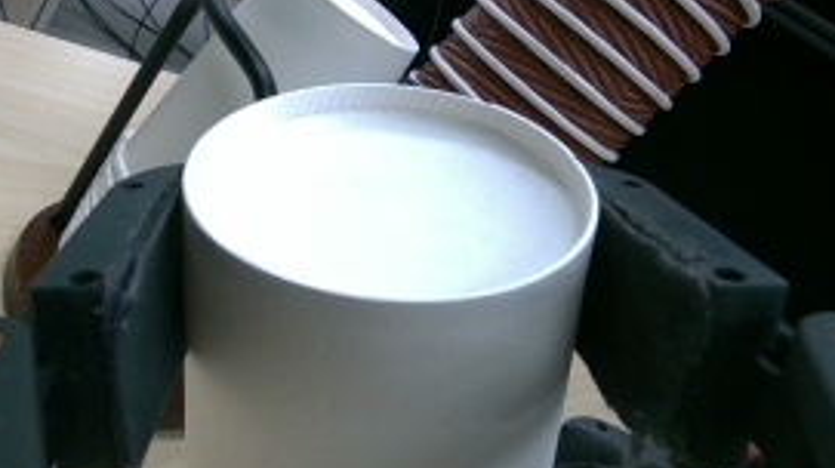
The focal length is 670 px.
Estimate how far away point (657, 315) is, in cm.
7.7
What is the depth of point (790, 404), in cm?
6.5
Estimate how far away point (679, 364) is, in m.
0.073
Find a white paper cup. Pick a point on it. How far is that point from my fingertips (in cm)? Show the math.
Where the fingertips would meet: at (380, 208), depth ≈ 11.4 cm
White paper cup: at (389, 201), depth ≈ 9.0 cm
Forward = object depth − fingertip depth = 9.0 − 11.4 = -2.4 cm
Right of the fingertips ≈ -0.1 cm
Down from the fingertips ≈ -0.2 cm
Total distance = √(forward² + right² + down²) = √((-2.4)² + (-0.1)² + (-0.2)²) = 2.4 cm
